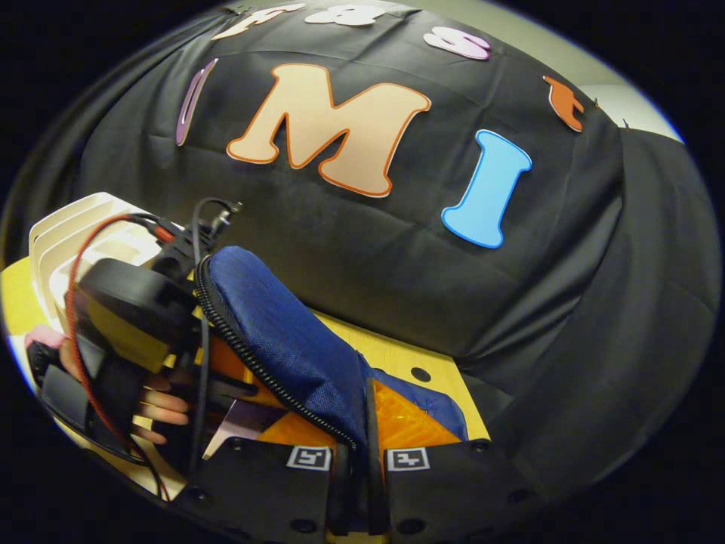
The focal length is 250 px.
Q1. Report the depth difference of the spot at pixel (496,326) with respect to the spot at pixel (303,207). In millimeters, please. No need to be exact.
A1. 87 mm

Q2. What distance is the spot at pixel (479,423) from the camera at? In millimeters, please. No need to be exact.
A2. 364 mm

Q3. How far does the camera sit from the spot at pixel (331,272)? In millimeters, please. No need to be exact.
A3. 530 mm

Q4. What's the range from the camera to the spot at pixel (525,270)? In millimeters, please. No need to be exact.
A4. 504 mm

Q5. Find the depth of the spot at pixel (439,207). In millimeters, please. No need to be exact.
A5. 463 mm

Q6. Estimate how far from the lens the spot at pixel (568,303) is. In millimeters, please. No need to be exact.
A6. 531 mm

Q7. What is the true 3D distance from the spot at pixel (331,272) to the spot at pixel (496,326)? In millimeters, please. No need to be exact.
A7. 459 mm

